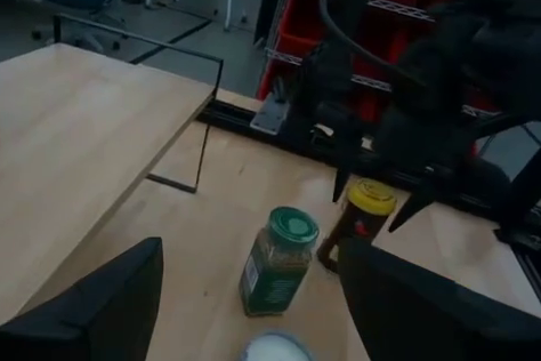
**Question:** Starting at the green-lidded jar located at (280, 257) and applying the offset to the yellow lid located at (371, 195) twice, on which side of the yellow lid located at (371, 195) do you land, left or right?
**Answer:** right

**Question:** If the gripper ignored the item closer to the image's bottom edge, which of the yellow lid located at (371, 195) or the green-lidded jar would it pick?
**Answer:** the yellow lid

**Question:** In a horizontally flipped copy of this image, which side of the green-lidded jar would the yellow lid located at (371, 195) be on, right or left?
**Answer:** left

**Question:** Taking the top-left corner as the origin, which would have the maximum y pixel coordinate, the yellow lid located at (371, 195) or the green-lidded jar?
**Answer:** the green-lidded jar

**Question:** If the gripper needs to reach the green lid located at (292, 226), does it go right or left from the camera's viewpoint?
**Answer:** right

